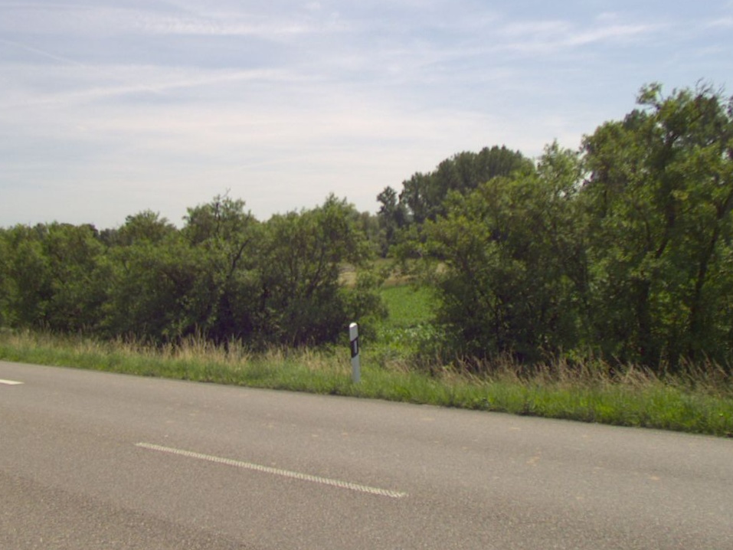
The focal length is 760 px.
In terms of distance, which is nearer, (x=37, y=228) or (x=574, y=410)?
(x=574, y=410)

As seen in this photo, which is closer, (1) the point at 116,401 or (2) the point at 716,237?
(1) the point at 116,401

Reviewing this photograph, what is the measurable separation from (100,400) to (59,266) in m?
22.1

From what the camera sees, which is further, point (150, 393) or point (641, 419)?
point (150, 393)

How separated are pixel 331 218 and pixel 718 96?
390 inches

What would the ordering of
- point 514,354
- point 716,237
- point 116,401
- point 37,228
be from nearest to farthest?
point 116,401 < point 716,237 < point 514,354 < point 37,228

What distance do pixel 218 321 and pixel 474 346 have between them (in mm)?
9191

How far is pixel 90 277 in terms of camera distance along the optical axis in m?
29.1

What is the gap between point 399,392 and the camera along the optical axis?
10682 millimetres

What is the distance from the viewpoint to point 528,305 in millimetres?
17157

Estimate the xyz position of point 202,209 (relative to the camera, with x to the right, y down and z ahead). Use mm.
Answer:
(-5528, -2140, 25260)

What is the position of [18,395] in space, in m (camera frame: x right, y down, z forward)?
(-5.29, 1.79, 11.03)

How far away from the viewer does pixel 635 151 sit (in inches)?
682

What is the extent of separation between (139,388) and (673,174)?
11290 mm

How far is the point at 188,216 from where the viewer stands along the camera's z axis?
24.5 m

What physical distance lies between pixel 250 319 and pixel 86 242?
9772 mm

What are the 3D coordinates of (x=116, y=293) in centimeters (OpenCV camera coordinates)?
(-825, 56, 2432)

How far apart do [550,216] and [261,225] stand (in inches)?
413

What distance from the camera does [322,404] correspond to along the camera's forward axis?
1040 cm

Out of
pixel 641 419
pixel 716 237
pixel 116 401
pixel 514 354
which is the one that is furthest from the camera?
pixel 514 354

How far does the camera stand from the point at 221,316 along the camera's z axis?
76.1 feet

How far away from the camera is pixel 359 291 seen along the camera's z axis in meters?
24.0

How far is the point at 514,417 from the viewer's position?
9.24m
